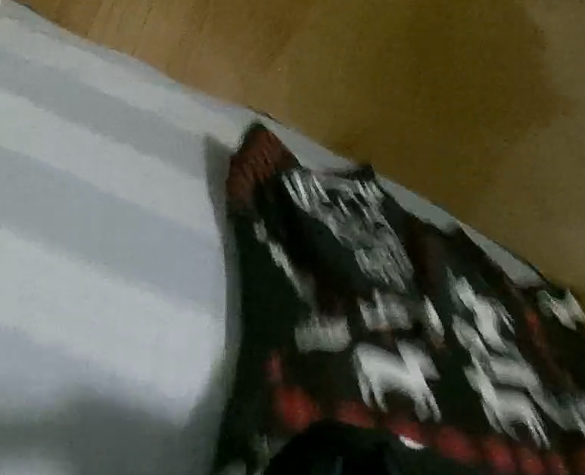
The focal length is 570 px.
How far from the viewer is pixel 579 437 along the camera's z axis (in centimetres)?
37.8

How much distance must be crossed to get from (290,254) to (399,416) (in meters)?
0.12

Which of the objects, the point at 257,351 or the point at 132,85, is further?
the point at 132,85

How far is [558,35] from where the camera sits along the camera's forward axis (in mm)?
494

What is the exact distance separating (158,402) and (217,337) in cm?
6.0

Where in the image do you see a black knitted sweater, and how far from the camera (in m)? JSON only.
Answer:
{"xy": [403, 320], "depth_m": 0.342}

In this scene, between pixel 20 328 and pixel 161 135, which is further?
pixel 161 135

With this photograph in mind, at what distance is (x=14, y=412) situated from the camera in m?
0.20

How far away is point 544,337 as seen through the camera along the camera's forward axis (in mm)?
446

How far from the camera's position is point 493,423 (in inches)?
13.36

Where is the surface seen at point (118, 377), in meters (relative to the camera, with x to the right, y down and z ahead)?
(-0.082, 0.062, 0.248)

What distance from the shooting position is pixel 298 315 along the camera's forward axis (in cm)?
31.8

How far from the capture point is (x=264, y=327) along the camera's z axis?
30.1cm

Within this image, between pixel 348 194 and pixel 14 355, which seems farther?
pixel 348 194

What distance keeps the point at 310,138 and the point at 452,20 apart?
0.18 meters

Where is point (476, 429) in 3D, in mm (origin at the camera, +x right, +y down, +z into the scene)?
(114, 120, 328)

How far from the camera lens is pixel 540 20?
19.13 inches

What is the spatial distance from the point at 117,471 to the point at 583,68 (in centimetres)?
54.9
